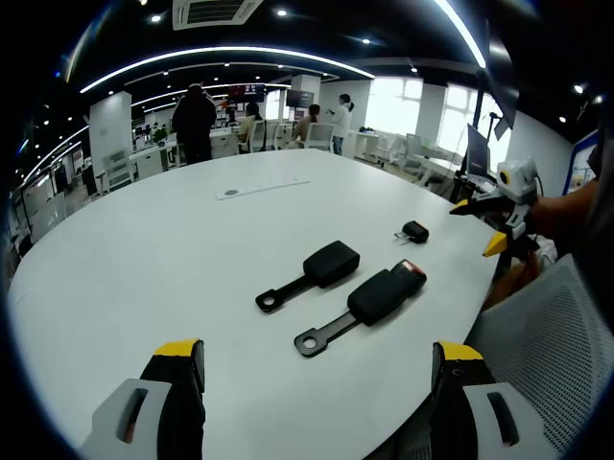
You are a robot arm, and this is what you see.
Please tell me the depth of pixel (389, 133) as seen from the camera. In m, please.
4.088 m
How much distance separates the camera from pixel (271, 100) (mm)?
5185 mm
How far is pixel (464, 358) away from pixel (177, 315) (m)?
0.292 m
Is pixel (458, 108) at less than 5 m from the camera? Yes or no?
yes
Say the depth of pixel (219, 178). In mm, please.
602 mm
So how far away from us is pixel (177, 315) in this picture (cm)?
21.0 cm
